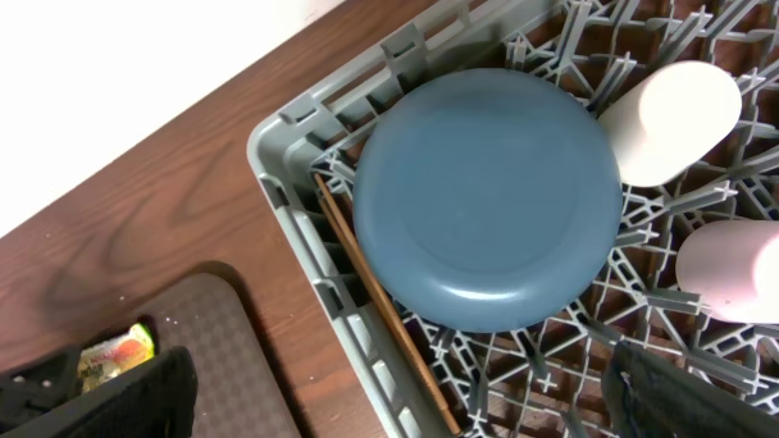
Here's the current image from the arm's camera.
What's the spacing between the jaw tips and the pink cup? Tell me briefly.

Roughly 26.4 centimeters.

